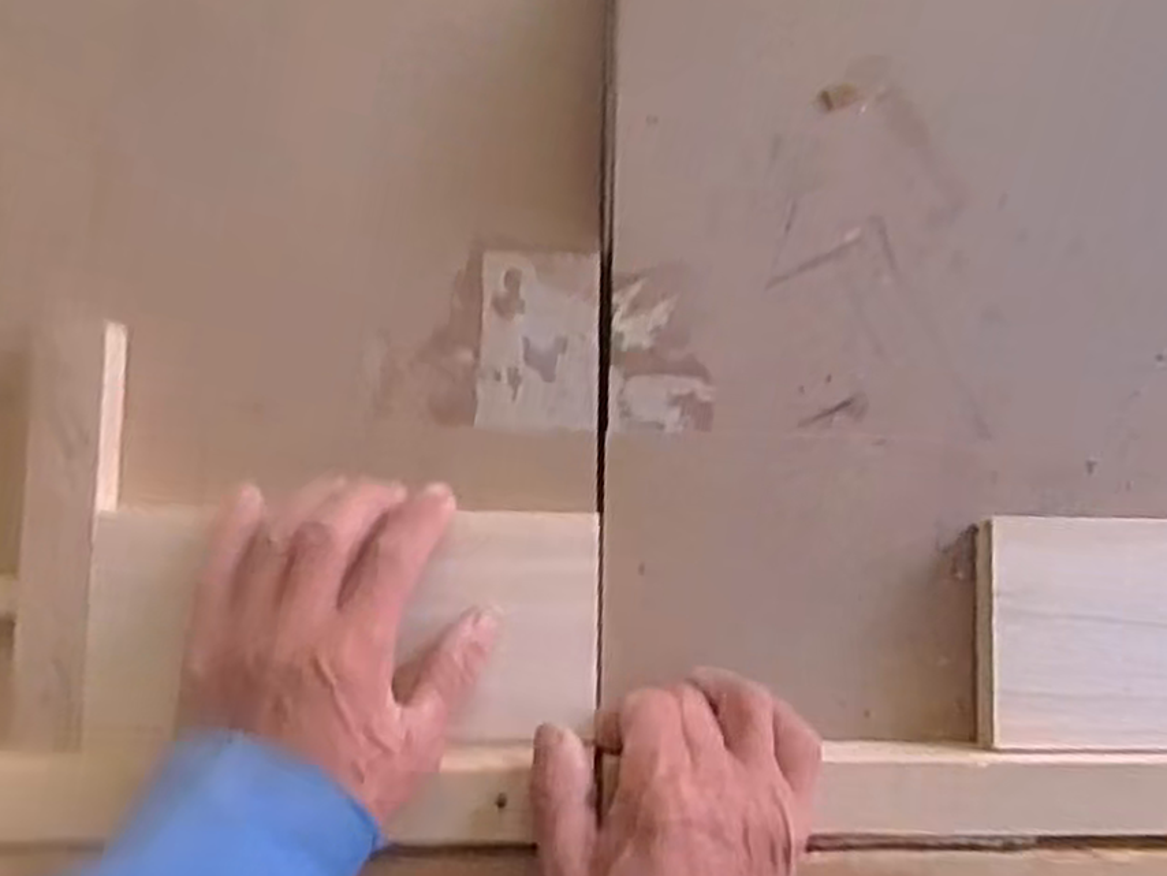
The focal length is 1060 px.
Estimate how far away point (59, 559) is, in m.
0.45
